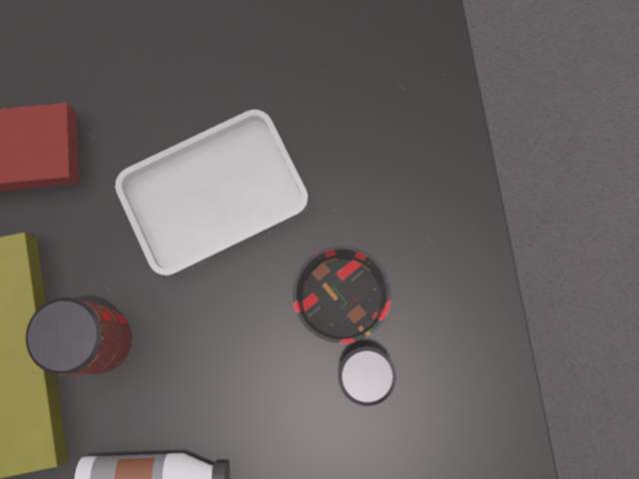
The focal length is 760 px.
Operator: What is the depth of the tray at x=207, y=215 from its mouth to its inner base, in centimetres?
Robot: 1.9 centimetres
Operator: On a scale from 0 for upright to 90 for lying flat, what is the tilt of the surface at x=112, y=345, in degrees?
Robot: 0°
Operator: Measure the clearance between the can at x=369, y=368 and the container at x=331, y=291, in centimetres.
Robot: 0.9 centimetres
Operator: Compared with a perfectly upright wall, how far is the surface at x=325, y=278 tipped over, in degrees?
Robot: 90°
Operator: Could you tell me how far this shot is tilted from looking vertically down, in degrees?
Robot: 10°
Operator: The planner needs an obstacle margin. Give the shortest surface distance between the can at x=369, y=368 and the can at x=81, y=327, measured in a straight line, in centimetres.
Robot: 22.8 centimetres
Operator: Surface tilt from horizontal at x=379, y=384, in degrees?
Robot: 0°
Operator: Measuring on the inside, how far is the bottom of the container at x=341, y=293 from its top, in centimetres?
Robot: 4.3 centimetres
